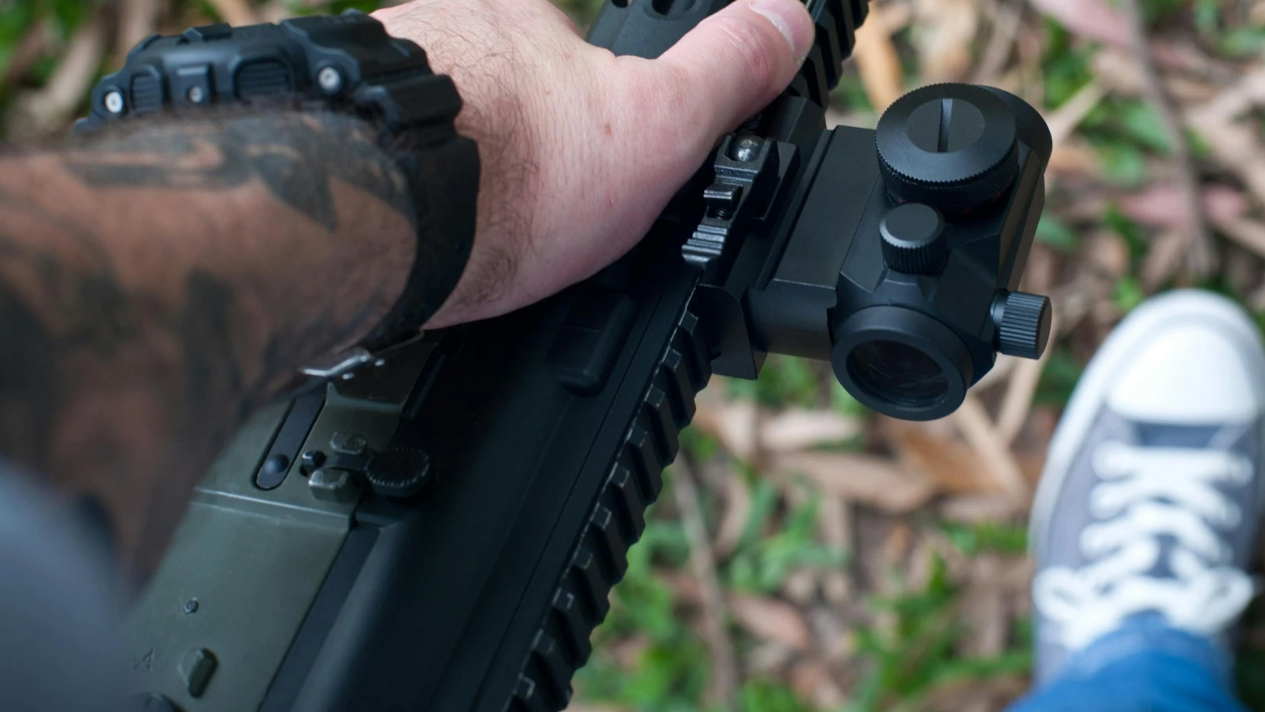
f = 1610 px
**In this image, is the grey sneaker near (1159, 477) narrower than 20 centimeters? Format: JSON**
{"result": true}

**If you measured straight from the grey sneaker near (1159, 477) to the white shoelace near (1140, 546) with a ruler, what would you get (cm)? Format: JSON**
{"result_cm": 3.2}

